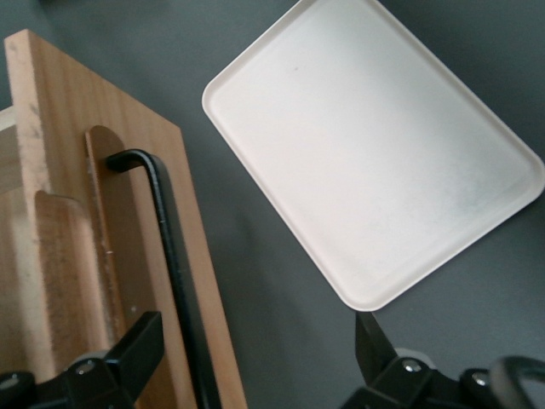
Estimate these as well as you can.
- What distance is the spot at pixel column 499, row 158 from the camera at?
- approximately 37.0 centimetres
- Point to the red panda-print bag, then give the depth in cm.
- I can't find the red panda-print bag in this picture.
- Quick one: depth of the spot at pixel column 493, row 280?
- approximately 36.2 centimetres
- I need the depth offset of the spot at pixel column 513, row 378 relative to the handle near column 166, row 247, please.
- approximately -8.2 centimetres
